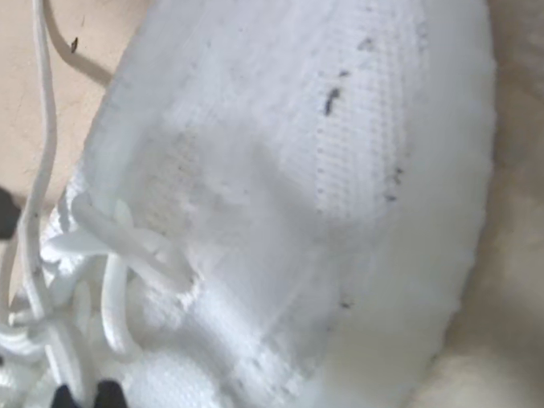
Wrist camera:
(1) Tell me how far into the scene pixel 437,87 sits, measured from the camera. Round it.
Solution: 11 cm
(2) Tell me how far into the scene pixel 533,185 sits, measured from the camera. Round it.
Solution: 13 cm
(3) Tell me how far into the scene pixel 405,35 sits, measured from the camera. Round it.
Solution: 11 cm
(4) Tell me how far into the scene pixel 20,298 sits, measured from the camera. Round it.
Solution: 13 cm
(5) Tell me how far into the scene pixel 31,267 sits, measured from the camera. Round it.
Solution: 12 cm
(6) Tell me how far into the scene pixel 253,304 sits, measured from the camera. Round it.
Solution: 12 cm
